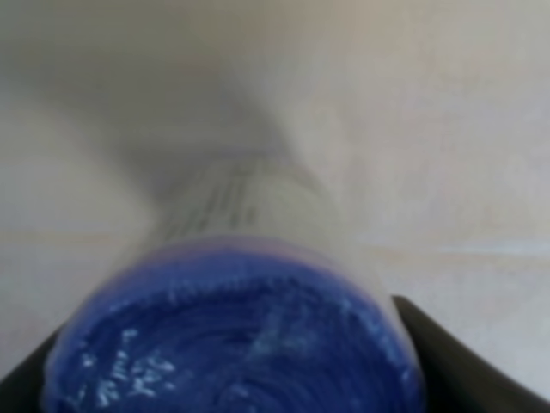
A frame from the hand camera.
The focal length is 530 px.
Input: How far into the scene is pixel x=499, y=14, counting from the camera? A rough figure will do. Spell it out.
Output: eight inches
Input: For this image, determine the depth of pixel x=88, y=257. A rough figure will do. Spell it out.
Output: ten inches
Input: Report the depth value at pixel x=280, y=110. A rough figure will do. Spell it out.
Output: nine inches
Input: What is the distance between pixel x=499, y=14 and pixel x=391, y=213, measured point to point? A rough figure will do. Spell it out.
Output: four inches
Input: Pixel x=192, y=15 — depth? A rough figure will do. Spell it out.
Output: nine inches
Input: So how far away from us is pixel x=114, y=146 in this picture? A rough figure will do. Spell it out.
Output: nine inches
